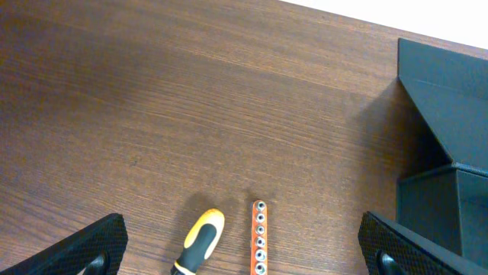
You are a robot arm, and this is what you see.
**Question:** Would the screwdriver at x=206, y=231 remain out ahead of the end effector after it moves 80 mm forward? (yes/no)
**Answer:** Yes.

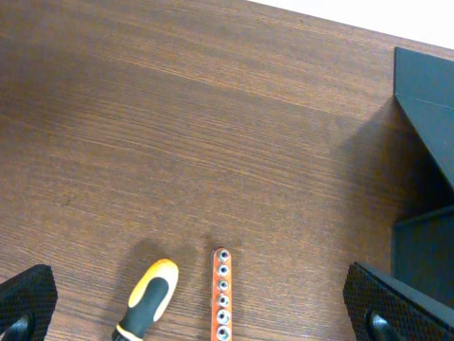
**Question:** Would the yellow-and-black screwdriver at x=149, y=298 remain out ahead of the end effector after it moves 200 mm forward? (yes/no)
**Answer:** No.

